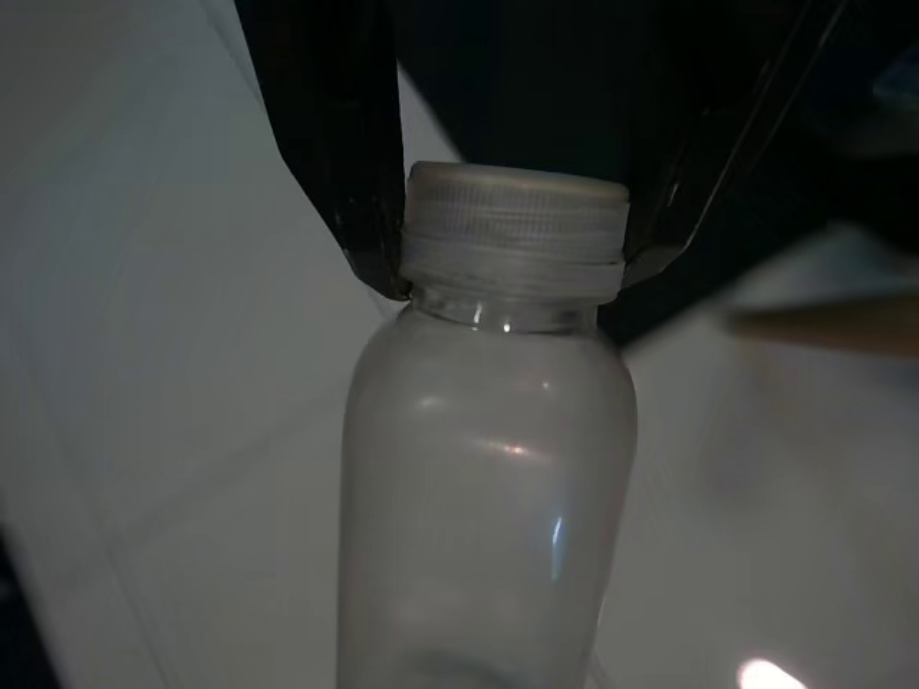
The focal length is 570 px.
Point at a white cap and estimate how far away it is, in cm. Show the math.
Position in the image: (490, 230)
Opposite edges: (406, 222), (621, 243)
Span in pixels = sqrt((621 - 406)**2 + (243 - 222)**2) = 216 px
Real span ~ 3.2 cm
Distance from the camera = focal length * real span / span in pixels = 570 * 3.2 / 216 = 8.4 cm
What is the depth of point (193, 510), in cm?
45.2
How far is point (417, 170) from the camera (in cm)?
8.4
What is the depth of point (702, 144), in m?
0.069
